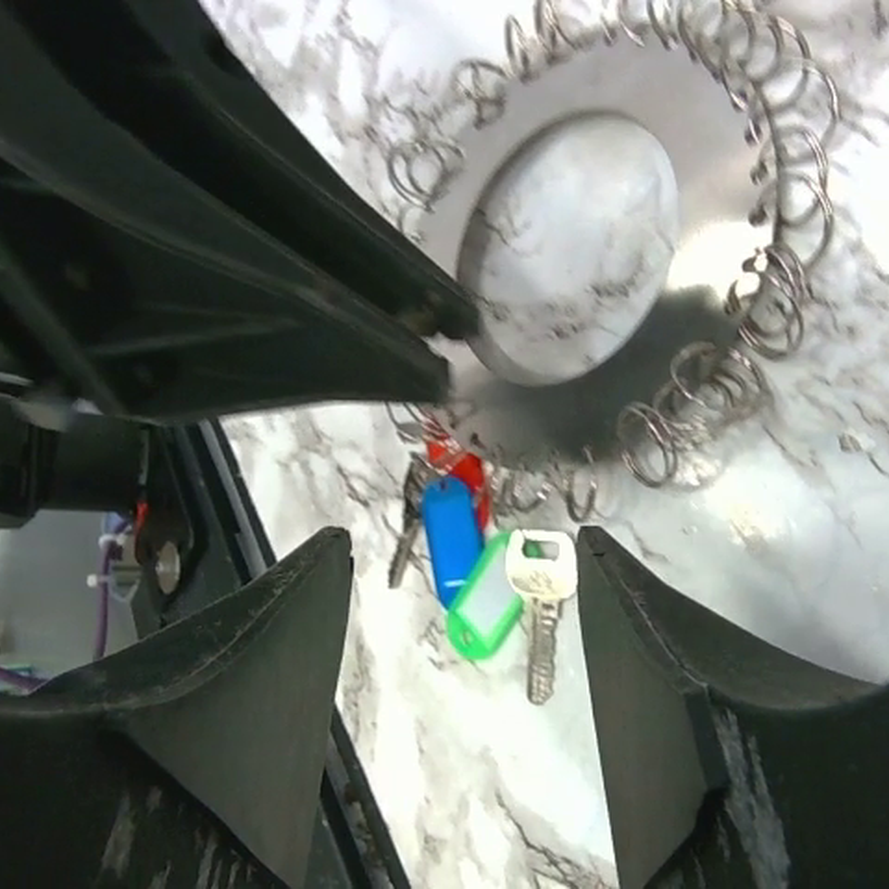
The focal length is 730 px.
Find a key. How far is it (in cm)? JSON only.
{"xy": [541, 556], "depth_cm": 22.5}
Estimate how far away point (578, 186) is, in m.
0.231
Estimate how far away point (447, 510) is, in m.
0.250
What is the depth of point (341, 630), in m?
0.138
